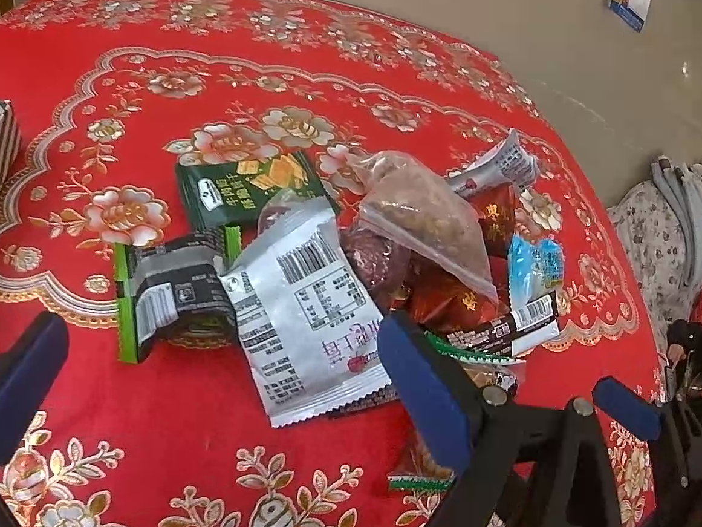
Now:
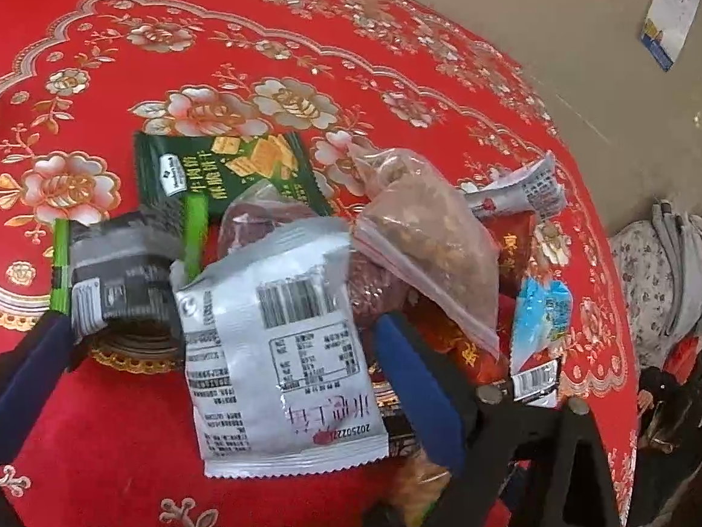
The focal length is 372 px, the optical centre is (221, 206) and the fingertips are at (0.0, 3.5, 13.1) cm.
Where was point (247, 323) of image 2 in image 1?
[277, 285]
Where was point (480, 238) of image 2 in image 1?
[460, 208]
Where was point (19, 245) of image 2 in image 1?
[91, 263]
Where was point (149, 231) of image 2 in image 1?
[205, 249]
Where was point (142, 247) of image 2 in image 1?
[202, 260]
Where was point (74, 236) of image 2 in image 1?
[140, 253]
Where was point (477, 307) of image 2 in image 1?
[469, 262]
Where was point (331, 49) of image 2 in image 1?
[322, 75]
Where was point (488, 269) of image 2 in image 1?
[471, 230]
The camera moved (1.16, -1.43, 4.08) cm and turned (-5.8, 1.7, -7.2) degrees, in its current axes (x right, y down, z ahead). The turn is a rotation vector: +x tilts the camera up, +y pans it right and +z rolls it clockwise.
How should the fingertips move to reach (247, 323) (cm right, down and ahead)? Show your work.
Same point in image 1: (277, 285)
Lens distortion: small
Corrected for the turn = (277, 285) rotated by (5.8, -1.7, 7.2) degrees = (257, 252)
Disparity in y = 252 - 323 = -71 px
Pixels from centre = 252 - 206 = 46 px
Depth = (focal length * move down - pixels from centre * move ahead) / disparity = (372 * (-1.43) - 46 * 4.08) / (-71) = (-531.96 - 187.68) / (-71) = -719.64 / (-71) = 10.1 cm
Right of the camera = (x - centre x) * depth / focal length = (247 - 221) * 10.1 / 372 = 0.7 cm
Down from the camera = (y - centre y) * depth / focal length = (323 - 206) * 10.1 / 372 = 3.2 cm
From the fingertips = (right, down, depth) - fingertips = (0.7, 3.2, 10.1) - (0.0, 3.5, 13.1) = (0.7, -0.3, -3.0) cm
Between the fingers? maybe
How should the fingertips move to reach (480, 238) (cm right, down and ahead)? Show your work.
Same point in image 1: (460, 208)
Lens distortion: significant, but it mostly cancels in the depth
Corrected for the turn = (460, 208) rotated by (5.8, -1.7, 7.2) degrees = (445, 199)
Disparity in y = 199 - 238 = -39 px
Pixels from centre = 199 - 206 = -7 px
Depth = (focal length * move down - pixels from centre * move ahead) / disparity = (372 * (-1.43) - (-7) * 4.08) / (-39) = (-531.96 - (-28.56)) / (-39) = -503.4 / (-39) = 12.9 cm
Right of the camera: about 10.9 cm
Down from the camera: about 1.4 cm
From the fingertips = (right, down, depth) - fingertips = (10.9, 1.4, 12.9) - (0.0, 3.5, 13.1) = (10.9, -2.1, -0.2) cm
Between the fingers? no
